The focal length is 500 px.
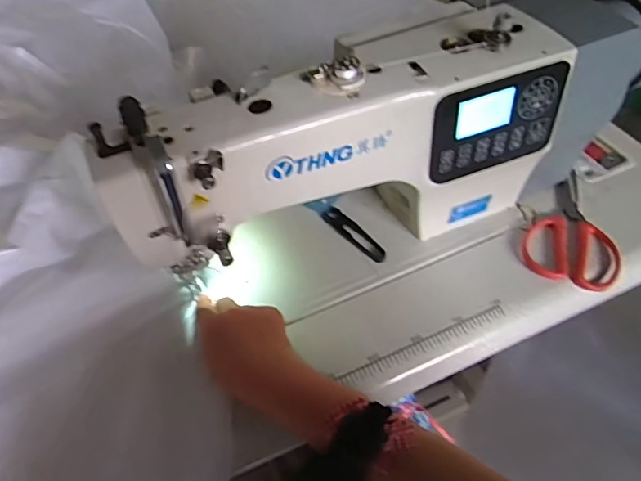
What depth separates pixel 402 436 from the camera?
407 mm

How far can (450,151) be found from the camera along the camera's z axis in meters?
0.501

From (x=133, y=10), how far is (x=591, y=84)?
138.9 centimetres

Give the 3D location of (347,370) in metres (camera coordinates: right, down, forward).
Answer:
(0.026, 0.133, 0.525)

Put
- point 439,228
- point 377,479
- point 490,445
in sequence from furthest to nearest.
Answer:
point 490,445 > point 439,228 > point 377,479

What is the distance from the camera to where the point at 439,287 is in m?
0.585

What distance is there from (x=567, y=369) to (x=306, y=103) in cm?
64.9

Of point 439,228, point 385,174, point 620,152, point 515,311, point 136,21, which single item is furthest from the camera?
point 136,21

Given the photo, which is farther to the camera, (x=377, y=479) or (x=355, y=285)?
(x=355, y=285)

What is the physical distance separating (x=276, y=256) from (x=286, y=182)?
18.9 centimetres

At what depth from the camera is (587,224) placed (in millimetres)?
623

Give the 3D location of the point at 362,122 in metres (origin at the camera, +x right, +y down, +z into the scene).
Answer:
(0.037, -0.107, 0.447)

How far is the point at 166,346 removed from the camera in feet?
1.723

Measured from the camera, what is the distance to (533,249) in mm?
605

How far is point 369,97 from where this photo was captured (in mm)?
442

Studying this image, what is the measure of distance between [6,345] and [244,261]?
27.3cm

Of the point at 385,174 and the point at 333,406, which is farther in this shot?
the point at 385,174

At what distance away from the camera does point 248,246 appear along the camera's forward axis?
0.648 m

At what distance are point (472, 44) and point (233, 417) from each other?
42.9 cm

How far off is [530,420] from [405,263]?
491mm

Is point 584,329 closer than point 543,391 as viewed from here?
Yes

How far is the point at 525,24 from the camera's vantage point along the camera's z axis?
0.507 meters

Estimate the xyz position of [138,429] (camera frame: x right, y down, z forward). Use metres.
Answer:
(-0.177, 0.182, 0.486)
